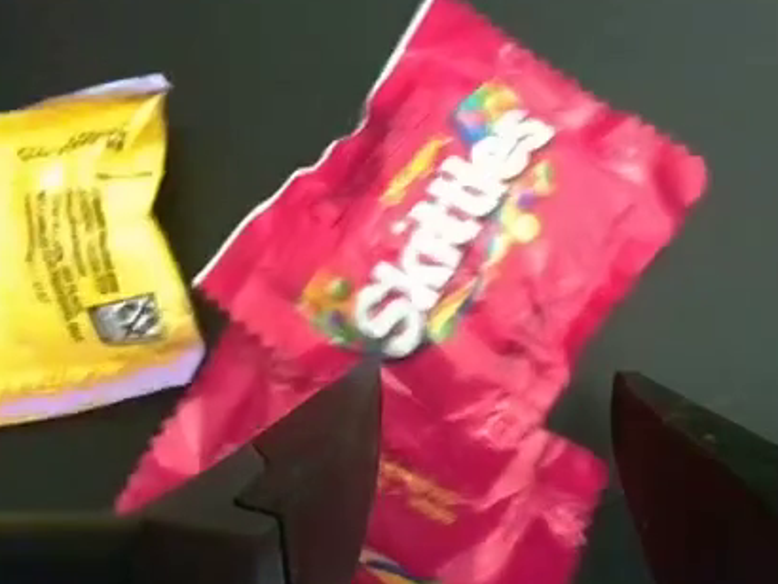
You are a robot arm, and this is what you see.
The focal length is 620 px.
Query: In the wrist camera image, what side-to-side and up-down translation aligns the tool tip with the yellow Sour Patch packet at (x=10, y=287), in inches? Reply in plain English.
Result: To point right at the yellow Sour Patch packet at (x=10, y=287), I need to shift 3.8 in to the left and 0.5 in up.
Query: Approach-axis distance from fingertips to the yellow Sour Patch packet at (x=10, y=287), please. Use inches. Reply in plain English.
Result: Ignoring sideways offset, the yellow Sour Patch packet at (x=10, y=287) is ahead of the fingertips along the gripper's axis by 0.6 in.
